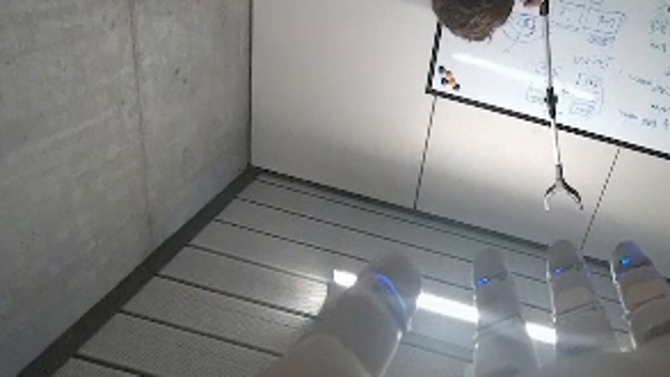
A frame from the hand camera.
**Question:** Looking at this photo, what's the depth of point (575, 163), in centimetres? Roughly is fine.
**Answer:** 223 centimetres

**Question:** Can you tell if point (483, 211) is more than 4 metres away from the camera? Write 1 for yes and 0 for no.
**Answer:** 0

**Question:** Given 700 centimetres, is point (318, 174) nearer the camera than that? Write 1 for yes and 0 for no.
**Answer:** 1

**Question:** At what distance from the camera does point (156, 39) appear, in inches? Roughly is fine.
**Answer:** 75 inches

